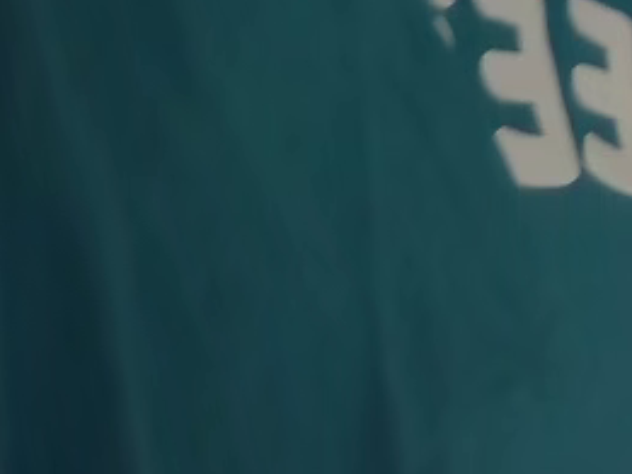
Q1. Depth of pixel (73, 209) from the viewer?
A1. Close to 24.4 centimeters.

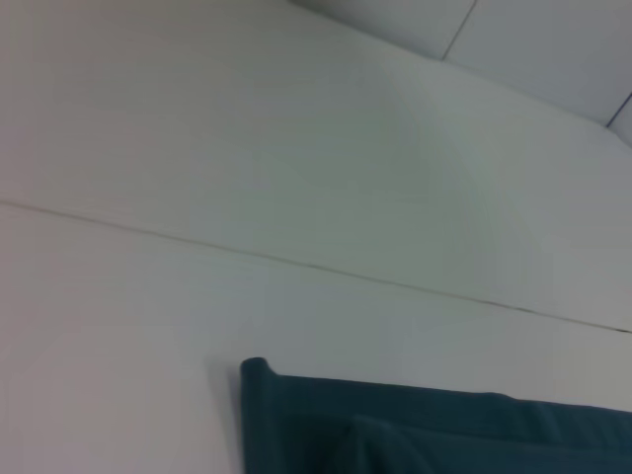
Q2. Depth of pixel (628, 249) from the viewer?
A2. Close to 67.1 centimeters.

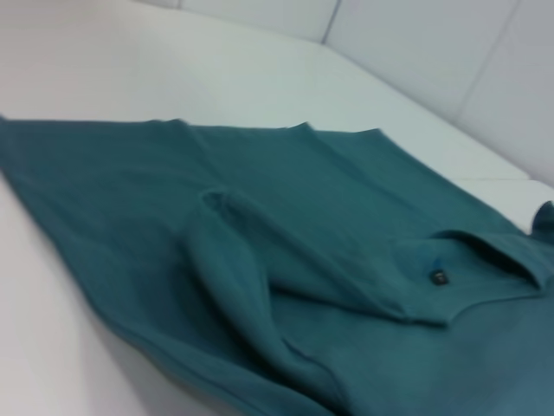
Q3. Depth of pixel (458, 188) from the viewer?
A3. Close to 66.7 centimeters.

